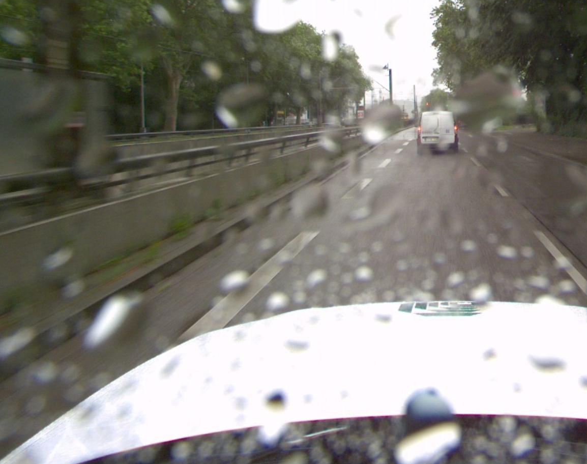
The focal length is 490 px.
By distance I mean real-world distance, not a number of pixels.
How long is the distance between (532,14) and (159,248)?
1031 inches

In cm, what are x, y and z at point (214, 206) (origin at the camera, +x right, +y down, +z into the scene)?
(-104, -40, 781)

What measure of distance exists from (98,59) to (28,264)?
35.0 m

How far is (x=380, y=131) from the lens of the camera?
34.6 meters

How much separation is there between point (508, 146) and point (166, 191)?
20.3 meters

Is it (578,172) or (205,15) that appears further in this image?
(205,15)

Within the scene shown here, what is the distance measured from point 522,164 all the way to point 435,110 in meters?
5.28

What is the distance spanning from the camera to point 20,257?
457cm

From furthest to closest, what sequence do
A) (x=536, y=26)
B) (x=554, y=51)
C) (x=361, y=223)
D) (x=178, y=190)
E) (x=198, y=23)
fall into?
(x=198, y=23)
(x=536, y=26)
(x=554, y=51)
(x=361, y=223)
(x=178, y=190)

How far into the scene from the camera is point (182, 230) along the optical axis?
682 centimetres

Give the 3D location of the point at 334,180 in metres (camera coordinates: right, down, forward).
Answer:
(1.04, -1.21, 12.43)

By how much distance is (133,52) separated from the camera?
36.3 meters

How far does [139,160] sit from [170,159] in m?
0.66

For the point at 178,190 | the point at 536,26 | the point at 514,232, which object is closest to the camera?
the point at 514,232

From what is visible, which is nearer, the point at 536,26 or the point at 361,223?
the point at 361,223

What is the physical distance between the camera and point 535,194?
8816mm

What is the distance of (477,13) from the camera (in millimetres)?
25936

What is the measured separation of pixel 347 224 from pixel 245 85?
2656 inches

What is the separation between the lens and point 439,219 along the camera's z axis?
23.9 feet

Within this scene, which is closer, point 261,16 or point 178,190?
point 178,190

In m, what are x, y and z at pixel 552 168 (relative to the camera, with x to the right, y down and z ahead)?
(7.30, -1.55, 12.84)

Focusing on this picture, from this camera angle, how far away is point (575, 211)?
23.5ft

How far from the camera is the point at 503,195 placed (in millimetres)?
8894
